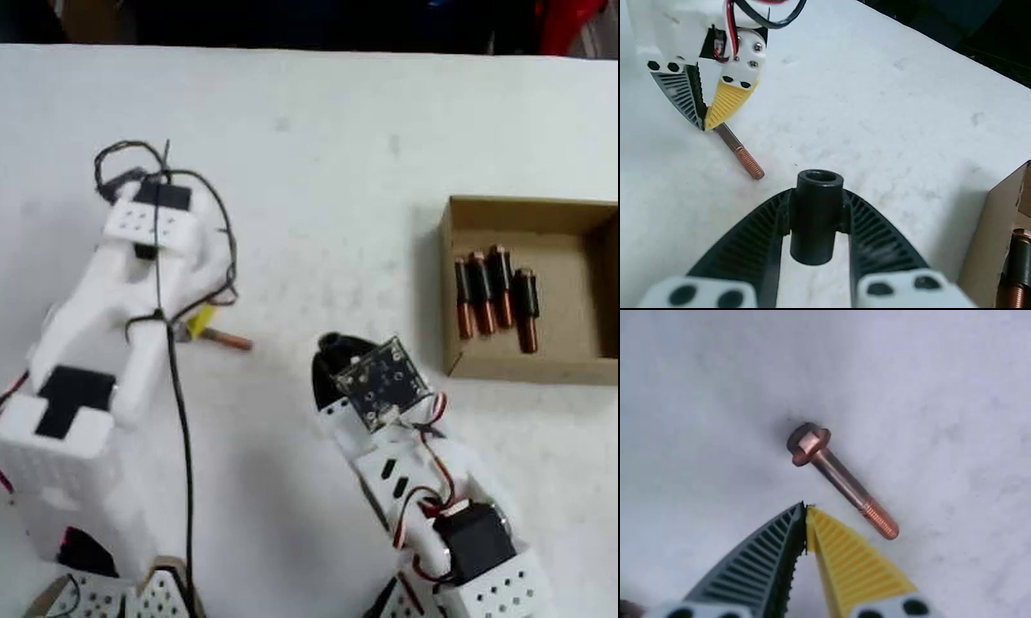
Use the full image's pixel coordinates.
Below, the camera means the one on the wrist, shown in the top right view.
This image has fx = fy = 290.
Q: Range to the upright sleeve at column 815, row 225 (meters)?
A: approx. 0.121m
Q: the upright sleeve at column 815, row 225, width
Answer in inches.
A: approx. 0.9in
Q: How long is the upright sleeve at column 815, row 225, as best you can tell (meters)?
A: approx. 0.042m
